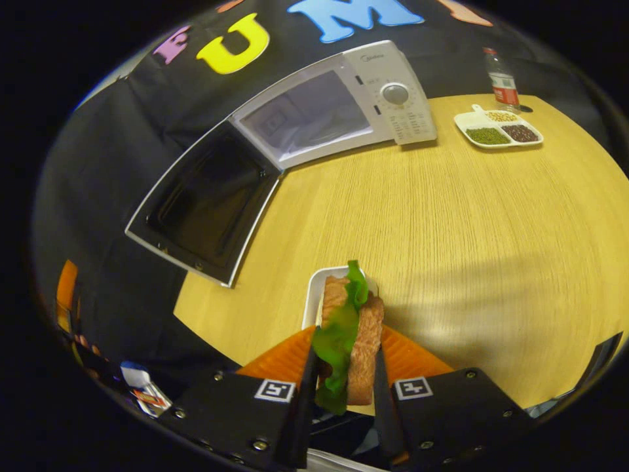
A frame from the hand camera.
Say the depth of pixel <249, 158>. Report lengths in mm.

approximately 462 millimetres

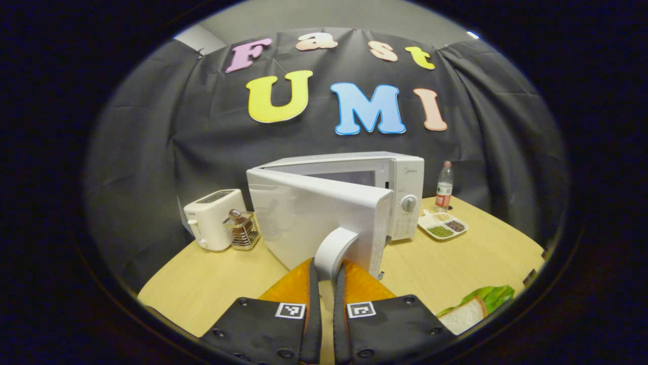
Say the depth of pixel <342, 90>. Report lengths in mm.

approximately 669 millimetres

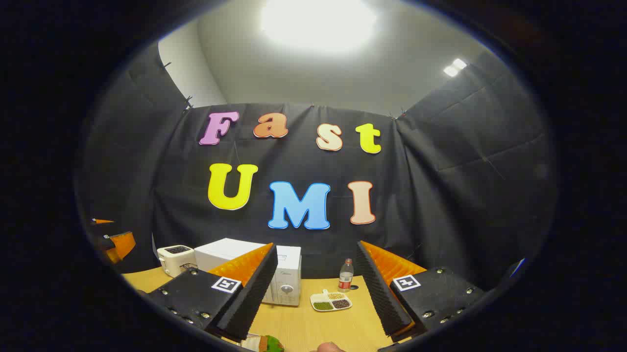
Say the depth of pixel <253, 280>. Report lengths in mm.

approximately 76 millimetres

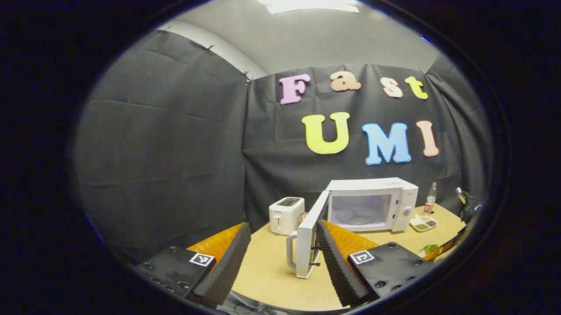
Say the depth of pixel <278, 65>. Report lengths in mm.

approximately 2284 millimetres

